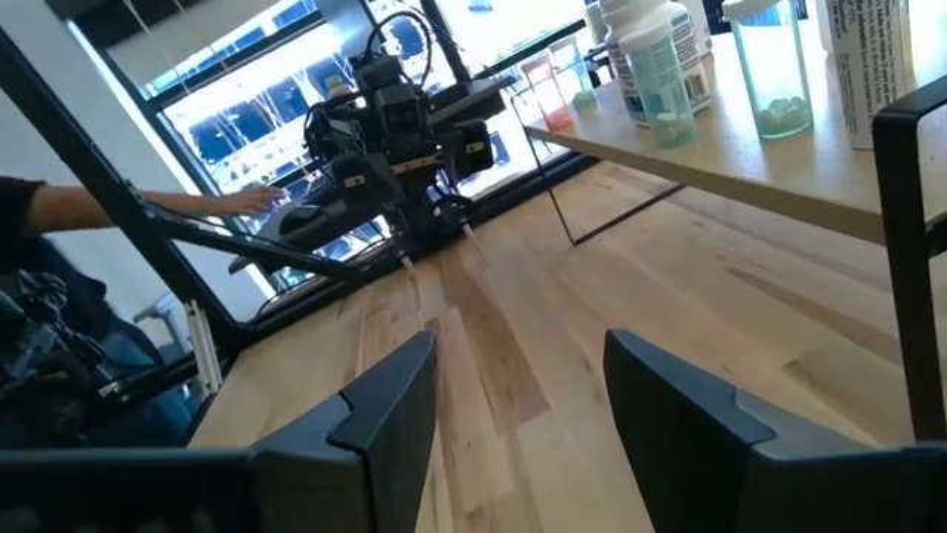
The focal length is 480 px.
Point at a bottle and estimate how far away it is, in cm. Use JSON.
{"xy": [645, 45], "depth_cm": 26.6}
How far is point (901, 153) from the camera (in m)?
0.121
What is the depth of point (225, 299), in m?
0.771
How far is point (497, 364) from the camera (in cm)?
42.3
